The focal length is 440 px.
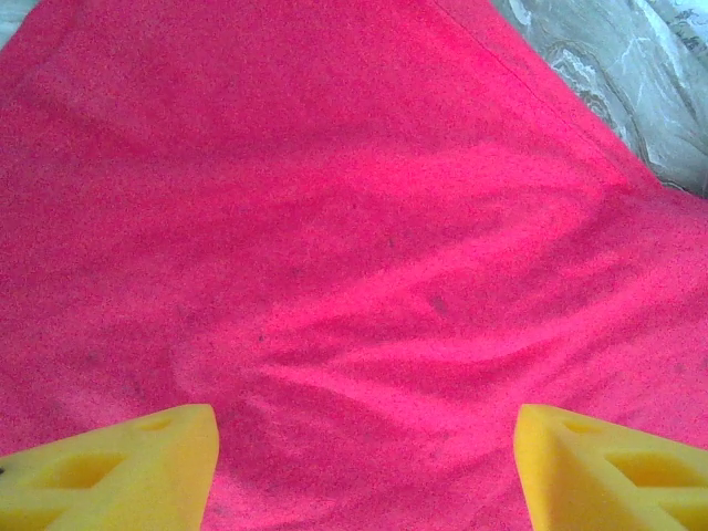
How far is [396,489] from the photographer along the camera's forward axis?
209mm

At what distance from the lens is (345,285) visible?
0.665ft

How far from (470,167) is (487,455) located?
0.154 metres

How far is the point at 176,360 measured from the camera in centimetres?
16.9

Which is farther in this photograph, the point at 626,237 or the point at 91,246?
the point at 626,237

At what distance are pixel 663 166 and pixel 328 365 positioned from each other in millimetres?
316

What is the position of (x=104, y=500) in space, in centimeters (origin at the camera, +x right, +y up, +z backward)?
(-3.4, -3.1, -5.7)

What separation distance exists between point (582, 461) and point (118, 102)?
18.7 cm

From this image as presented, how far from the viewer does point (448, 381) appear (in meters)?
0.218

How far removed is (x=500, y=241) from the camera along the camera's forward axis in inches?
9.56

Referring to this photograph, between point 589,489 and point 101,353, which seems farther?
point 101,353

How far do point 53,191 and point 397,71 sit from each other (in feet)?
0.547

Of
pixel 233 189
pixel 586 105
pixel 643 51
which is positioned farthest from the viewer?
pixel 643 51

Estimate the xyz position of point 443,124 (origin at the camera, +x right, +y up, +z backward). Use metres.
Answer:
(0.045, 0.077, -0.235)

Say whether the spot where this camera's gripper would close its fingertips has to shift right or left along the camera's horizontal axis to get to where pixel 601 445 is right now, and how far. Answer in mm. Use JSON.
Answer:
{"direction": "right", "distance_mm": 39}

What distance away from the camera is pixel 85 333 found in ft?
0.510

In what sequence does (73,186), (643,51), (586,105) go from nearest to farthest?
1. (73,186)
2. (586,105)
3. (643,51)

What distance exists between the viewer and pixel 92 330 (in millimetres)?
157

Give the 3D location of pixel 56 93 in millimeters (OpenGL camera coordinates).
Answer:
(-111, 63, -157)

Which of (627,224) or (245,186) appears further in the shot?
(627,224)

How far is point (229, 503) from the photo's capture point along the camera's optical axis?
174 millimetres

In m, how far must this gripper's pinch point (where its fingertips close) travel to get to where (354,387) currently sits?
0.111

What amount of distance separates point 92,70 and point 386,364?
0.566ft

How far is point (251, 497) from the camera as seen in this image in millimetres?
177

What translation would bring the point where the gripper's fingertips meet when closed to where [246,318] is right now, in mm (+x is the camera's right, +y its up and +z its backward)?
(-49, 13, -89)

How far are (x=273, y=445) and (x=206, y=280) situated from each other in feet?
0.246

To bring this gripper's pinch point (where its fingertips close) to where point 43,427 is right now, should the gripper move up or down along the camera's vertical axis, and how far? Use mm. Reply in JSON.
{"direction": "down", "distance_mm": 21}
